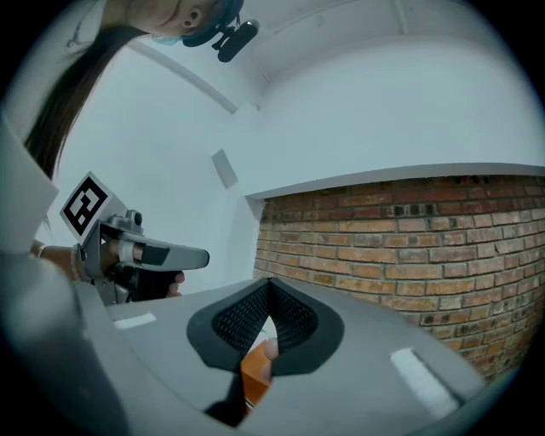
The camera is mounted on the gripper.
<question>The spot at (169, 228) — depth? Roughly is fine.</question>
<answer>Around 56 centimetres.</answer>
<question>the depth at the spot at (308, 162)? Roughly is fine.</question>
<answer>Approximately 54 centimetres.</answer>
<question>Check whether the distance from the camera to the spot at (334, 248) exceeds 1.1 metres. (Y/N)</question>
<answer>N</answer>
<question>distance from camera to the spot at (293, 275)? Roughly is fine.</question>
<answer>The camera is 59 centimetres from the spot at (293, 275).</answer>
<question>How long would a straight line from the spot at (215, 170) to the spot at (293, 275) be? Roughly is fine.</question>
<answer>Close to 78 centimetres.</answer>
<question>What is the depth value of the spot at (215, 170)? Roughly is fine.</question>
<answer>The camera is 78 centimetres from the spot at (215, 170).</answer>
